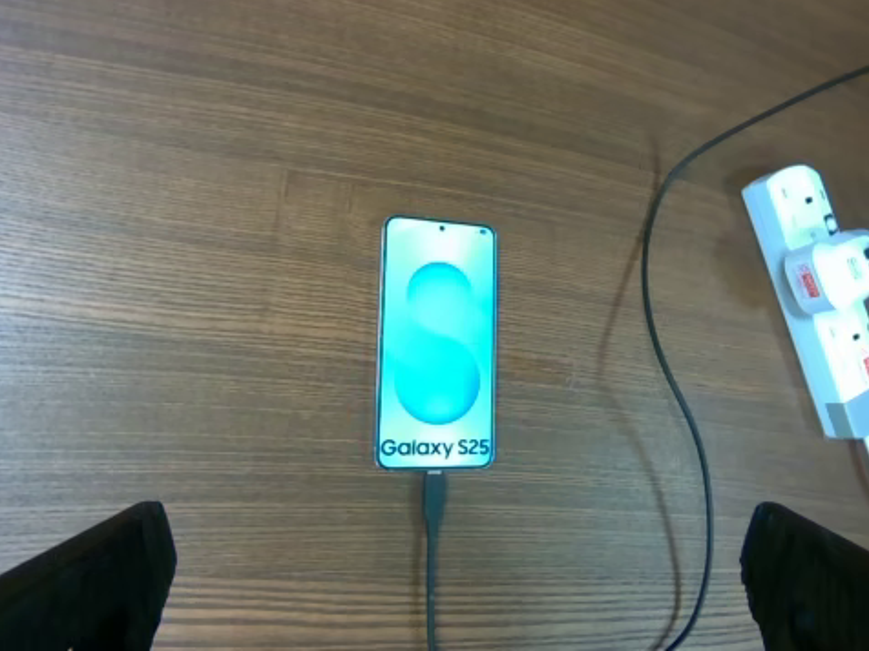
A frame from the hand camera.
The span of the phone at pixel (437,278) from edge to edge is 3 inches.
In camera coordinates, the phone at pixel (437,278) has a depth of 14 inches.
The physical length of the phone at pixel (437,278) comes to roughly 6 inches.
